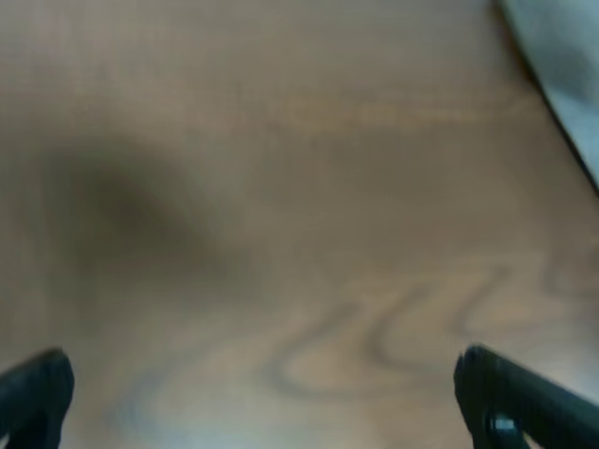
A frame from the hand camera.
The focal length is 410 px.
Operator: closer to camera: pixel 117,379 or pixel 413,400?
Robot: pixel 117,379
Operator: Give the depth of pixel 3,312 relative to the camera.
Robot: about 26.6 centimetres
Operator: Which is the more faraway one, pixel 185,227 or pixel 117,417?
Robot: pixel 185,227
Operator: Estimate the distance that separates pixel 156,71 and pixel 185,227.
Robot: about 16.6 centimetres
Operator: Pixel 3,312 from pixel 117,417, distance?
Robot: about 11.0 centimetres
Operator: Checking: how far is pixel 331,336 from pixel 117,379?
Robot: about 17.2 centimetres
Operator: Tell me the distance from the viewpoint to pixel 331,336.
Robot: about 34.9 centimetres
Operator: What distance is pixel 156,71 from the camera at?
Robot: about 38.6 centimetres
